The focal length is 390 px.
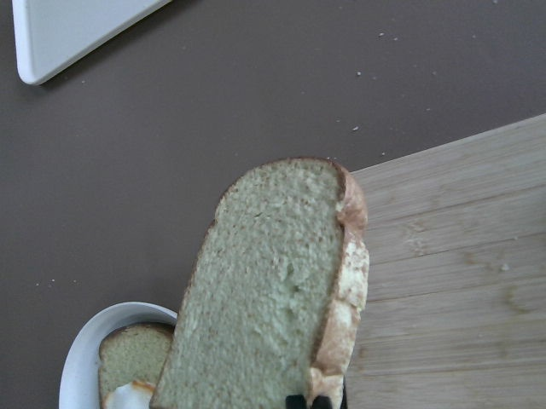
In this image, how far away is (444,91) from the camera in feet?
0.859

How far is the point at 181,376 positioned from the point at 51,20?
0.475 m

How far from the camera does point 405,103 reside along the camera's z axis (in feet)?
0.893

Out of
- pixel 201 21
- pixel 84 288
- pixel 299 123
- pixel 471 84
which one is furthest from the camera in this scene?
pixel 84 288

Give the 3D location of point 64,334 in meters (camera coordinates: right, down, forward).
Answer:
(-0.220, 0.138, 0.413)

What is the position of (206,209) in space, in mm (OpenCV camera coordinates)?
(-59, 5, 342)

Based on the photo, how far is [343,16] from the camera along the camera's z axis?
29.9 centimetres

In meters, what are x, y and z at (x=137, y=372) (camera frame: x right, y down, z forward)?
(-0.109, 0.136, 0.317)

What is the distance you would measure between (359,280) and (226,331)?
0.058m

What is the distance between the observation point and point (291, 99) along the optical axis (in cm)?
31.3

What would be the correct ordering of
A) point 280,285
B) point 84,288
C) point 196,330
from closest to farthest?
1. point 280,285
2. point 196,330
3. point 84,288

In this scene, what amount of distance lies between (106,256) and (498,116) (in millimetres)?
358

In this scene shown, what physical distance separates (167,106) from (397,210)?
0.780 ft

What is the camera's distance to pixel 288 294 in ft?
0.477

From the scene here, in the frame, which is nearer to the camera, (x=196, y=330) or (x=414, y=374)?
(x=196, y=330)

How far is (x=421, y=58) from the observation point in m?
0.271

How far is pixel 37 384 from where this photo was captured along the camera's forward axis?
0.427 meters

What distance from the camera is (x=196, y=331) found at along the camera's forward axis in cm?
17.0

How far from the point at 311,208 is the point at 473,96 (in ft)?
0.548

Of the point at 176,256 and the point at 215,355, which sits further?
the point at 176,256

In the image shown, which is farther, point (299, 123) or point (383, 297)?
point (299, 123)

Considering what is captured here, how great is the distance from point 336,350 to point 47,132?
448 mm

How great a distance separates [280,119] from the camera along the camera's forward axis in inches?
12.44
